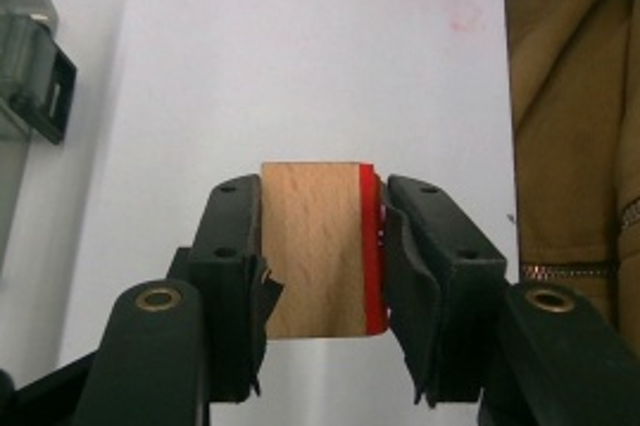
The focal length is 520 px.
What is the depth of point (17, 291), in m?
0.151
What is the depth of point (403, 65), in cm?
17.9
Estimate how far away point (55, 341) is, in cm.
14.8
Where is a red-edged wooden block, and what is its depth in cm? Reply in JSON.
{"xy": [320, 246], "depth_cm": 9.3}
